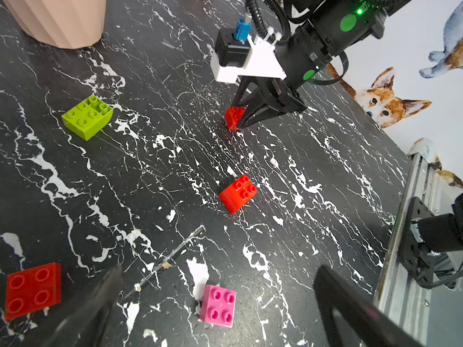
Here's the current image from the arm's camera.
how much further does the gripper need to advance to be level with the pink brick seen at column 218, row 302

Along where the gripper points, the separation between its tips and the pink brick seen at column 218, row 302 is 6.6 cm.

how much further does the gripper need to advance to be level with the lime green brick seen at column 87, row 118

Along where the gripper points, the separation between its tips and the lime green brick seen at column 87, row 118 is 18.0 cm.

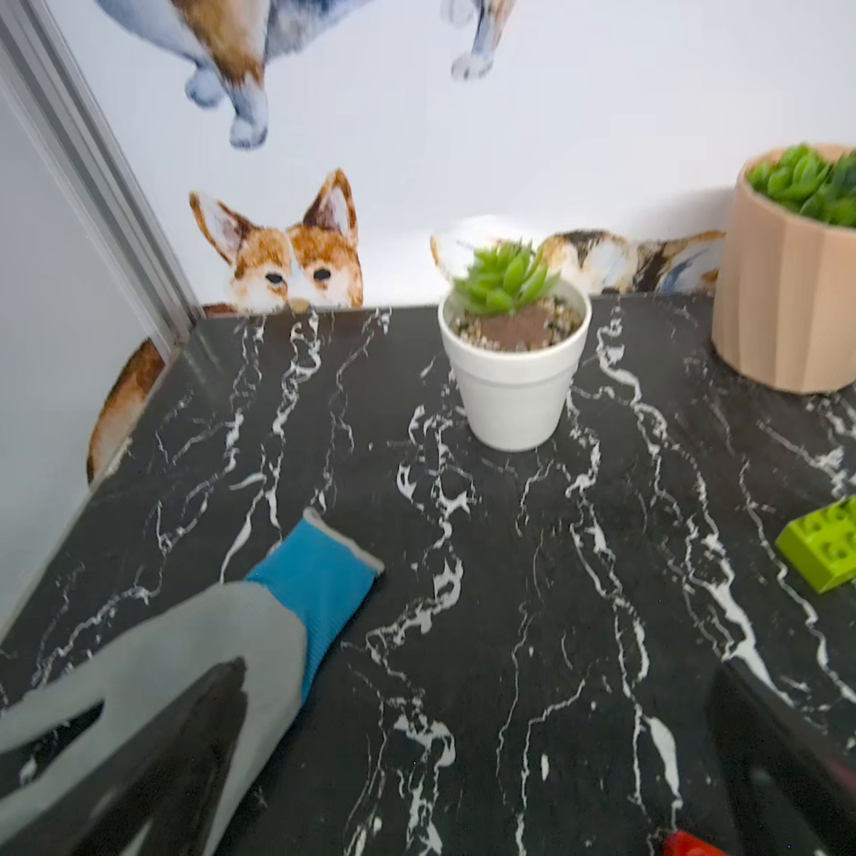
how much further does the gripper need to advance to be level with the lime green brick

Along where the gripper points, the separation between its tips and the lime green brick is 13.7 cm.

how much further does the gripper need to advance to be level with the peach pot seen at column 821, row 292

Along where the gripper points, the separation between its tips and the peach pot is 22.4 cm.

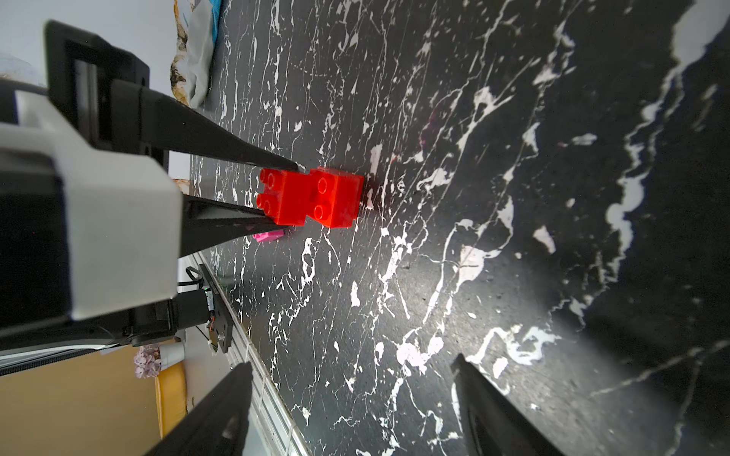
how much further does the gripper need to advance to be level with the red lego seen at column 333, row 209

Along where the gripper points, the separation between its tips and the red lego seen at column 333, row 209 is 8.7 cm.

